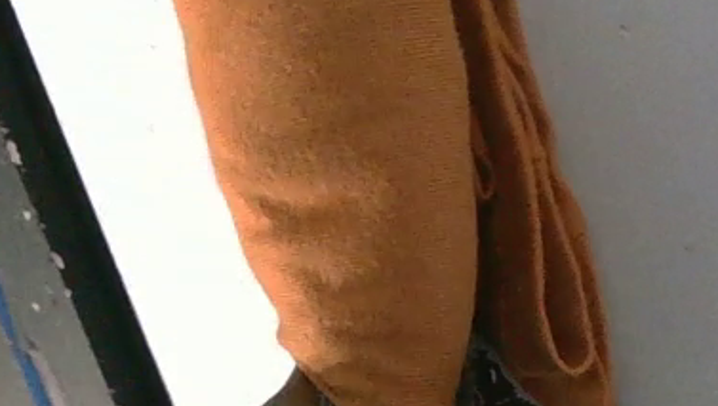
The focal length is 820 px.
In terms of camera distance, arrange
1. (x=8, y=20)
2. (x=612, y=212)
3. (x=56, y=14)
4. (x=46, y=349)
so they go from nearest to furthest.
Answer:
(x=612, y=212) → (x=56, y=14) → (x=8, y=20) → (x=46, y=349)

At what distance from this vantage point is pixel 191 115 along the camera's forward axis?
0.194m

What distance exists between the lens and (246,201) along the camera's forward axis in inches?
4.06

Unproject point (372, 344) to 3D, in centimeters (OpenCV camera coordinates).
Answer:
(0.2, 1.7, 9.8)

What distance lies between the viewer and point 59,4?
220mm

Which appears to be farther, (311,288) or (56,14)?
(56,14)

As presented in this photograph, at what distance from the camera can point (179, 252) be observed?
0.714 ft

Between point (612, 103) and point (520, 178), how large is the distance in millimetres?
21

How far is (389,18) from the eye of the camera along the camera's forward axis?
9.7 cm

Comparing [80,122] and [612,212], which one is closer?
[612,212]

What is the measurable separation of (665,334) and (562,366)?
2.2 cm

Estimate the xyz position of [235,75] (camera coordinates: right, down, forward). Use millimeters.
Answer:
(-15, -15, 100)

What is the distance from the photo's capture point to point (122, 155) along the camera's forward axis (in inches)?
8.76

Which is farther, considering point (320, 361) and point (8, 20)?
point (8, 20)

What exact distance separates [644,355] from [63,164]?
0.639 ft

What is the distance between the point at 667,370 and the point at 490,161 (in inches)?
1.83

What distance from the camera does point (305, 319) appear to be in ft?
0.330

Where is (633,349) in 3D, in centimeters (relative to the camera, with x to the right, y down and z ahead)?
(4.4, 2.4, 12.8)

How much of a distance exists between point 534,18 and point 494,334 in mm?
48

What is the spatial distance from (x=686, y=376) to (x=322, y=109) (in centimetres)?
7.1

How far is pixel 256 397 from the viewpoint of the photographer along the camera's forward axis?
8.42 inches

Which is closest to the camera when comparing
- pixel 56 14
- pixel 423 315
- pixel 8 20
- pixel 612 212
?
pixel 423 315

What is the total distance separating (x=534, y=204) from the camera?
0.357ft
